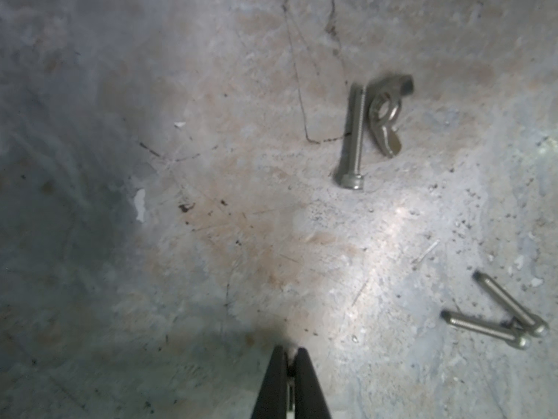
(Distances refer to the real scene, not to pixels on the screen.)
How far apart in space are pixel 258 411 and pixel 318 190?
0.225 ft

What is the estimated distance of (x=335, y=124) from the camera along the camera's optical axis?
0.10 meters

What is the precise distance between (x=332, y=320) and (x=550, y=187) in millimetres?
108

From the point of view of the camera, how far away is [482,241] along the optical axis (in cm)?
10.4

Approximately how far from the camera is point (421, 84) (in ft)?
0.31

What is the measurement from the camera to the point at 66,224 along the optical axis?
3.88 inches

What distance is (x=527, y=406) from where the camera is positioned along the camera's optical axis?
11.8 cm

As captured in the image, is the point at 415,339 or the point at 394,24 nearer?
the point at 394,24

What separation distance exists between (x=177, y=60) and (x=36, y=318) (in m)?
0.11

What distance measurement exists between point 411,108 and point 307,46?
4.5 centimetres

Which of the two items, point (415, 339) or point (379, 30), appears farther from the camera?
point (415, 339)

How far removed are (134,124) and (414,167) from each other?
0.11 metres

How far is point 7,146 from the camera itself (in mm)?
94

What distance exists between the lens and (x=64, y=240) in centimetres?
9.9

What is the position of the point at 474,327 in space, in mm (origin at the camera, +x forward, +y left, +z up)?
(107, -88, -49)

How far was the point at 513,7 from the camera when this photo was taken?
9.0 centimetres

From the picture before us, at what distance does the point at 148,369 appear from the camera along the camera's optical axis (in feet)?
0.36

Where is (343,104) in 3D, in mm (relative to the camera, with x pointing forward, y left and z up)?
(94, -25, 37)

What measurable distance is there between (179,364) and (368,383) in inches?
3.39

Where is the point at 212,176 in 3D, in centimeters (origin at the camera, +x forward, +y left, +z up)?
(9.7, 2.5, 1.2)
